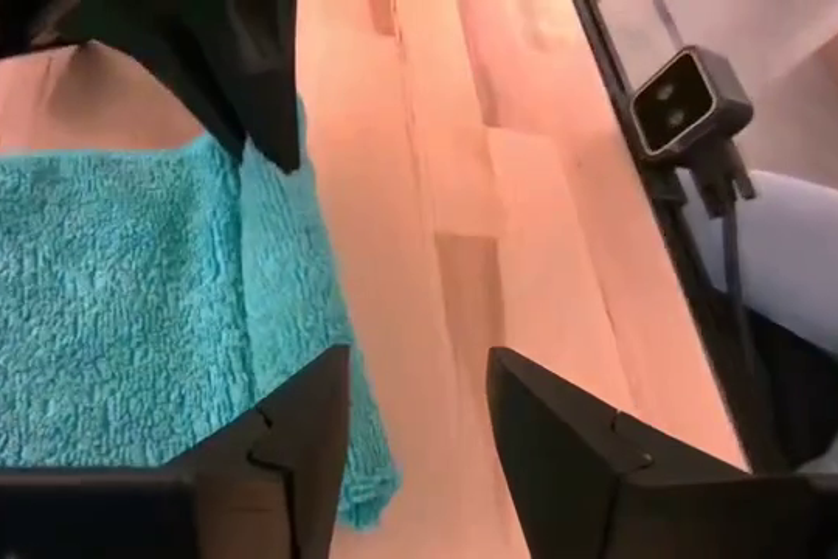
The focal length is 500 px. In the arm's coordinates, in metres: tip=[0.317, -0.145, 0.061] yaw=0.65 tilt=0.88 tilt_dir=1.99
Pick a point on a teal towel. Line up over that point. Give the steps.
Teal towel: at (110, 289)
Spot straight below the gripper: (354, 440)
Offset right in the image ≈ -0.088 m
Offset up in the image ≈ 0.045 m
Image right, in the arm's axes = (cos(yaw), sin(yaw)) = (cos(0.65), sin(0.65)) = (0.796, 0.605)
Image up, in the arm's axes = (-sin(yaw), cos(yaw)) = (-0.605, 0.796)
Move = offset right × image right + offset up × image up = -0.088 × (0.796, 0.605) + 0.045 × (-0.605, 0.796) = (-0.097, -0.017) m
Target = tip + move = (0.317, -0.145) + (-0.097, -0.017) = (0.220, -0.162) m
Length of the move = √((-0.097)² + (-0.017)²) = 0.098 m
Lined up already (within 0.02 m)? 0.098 ≥ 0.02, so no
